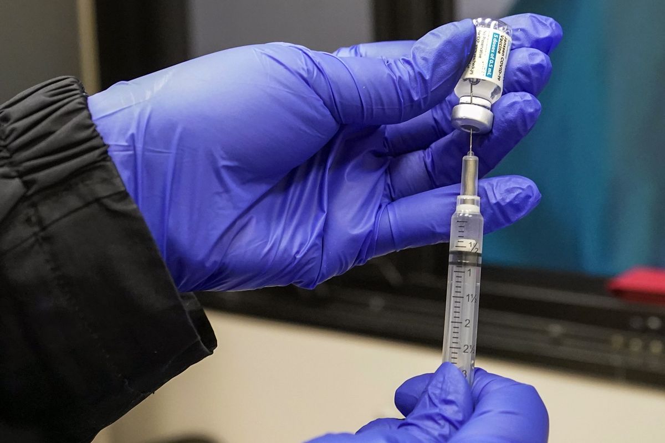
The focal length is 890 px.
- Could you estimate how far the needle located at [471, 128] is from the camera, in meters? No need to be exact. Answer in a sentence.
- From the viewpoint of this photo, the needle located at [471, 128] is 0.28 meters away.
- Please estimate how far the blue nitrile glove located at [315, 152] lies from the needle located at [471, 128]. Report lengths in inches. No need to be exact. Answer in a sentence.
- Going straight from the blue nitrile glove located at [315, 152] to the needle located at [471, 128] covers 2 inches.
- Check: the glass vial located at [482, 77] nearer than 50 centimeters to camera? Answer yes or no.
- Yes
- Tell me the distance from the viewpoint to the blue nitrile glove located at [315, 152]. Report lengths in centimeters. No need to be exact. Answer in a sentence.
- In this image, the depth of the blue nitrile glove located at [315, 152] is roughly 30 centimeters.
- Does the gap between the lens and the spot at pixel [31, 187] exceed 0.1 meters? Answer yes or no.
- Yes
